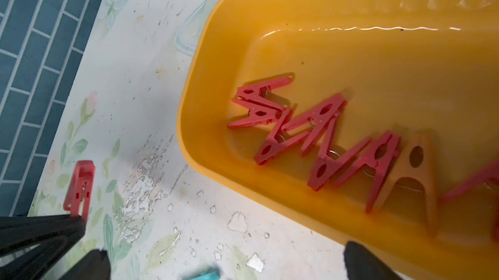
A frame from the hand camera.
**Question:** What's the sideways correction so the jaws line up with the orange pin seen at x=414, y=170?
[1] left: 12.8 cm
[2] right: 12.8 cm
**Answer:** [2]

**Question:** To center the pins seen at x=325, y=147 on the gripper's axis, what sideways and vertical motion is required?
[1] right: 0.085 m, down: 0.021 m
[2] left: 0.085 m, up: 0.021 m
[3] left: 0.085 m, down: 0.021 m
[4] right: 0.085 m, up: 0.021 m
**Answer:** [1]

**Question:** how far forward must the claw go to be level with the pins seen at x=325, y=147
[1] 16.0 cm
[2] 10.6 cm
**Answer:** [2]

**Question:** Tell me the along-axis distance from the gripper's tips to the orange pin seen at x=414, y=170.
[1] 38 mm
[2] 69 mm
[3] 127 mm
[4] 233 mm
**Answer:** [2]

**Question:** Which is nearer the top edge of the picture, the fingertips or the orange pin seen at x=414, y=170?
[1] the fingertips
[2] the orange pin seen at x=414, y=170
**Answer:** [2]

